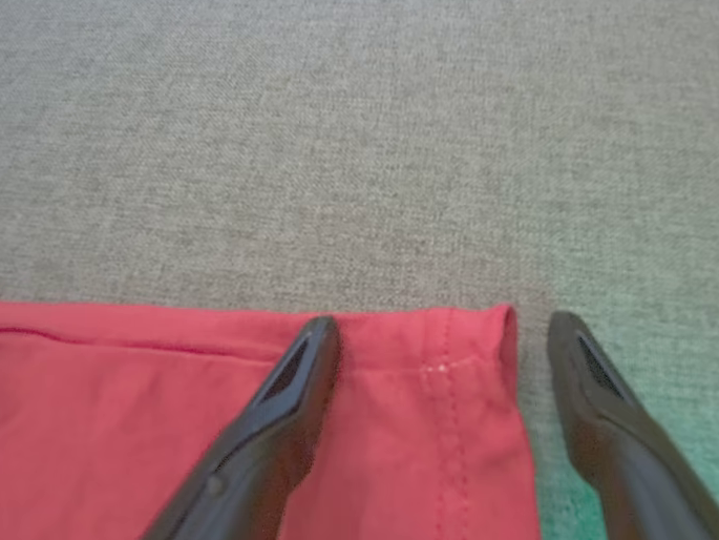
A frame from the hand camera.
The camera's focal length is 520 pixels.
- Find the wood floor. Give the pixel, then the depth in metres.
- I don't see any wood floor in this image.
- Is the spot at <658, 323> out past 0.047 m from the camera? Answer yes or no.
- yes
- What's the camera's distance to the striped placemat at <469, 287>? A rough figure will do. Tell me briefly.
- This photo doesn't show any striped placemat.
